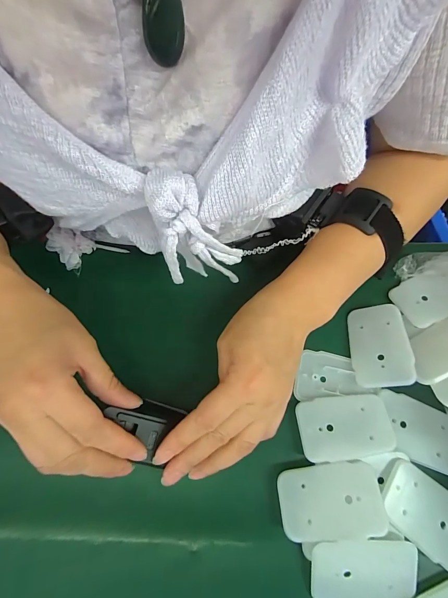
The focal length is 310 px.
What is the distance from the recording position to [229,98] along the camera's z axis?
0.463 ft

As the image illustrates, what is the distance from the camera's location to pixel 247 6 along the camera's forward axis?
120mm

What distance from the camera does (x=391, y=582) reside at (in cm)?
20.1

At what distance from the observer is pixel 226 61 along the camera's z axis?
0.427 feet

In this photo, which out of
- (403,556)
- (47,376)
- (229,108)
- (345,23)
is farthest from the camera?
(403,556)

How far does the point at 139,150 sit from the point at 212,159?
0.04 metres

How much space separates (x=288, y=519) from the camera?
0.21m

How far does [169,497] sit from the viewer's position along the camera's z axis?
239 mm

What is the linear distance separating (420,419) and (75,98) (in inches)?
11.99

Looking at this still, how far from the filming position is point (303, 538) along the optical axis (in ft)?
0.68

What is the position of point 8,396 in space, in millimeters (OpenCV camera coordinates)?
(-121, 55, 175)

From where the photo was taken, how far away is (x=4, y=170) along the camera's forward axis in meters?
0.17

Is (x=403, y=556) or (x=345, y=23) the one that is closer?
(x=345, y=23)

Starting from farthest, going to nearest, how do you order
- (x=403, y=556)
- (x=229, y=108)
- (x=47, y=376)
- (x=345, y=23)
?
(x=403, y=556), (x=47, y=376), (x=229, y=108), (x=345, y=23)

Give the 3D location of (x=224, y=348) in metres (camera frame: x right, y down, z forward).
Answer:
(0.000, 0.036, 0.227)

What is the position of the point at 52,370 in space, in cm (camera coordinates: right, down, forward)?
(-9.8, 4.1, 17.9)

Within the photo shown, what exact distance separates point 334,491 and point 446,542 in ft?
0.26

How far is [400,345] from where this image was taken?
9.73 inches

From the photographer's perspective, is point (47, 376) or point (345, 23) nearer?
point (345, 23)

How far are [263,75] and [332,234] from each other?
5.28 inches

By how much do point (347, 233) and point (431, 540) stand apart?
218mm

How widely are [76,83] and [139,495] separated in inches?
10.41
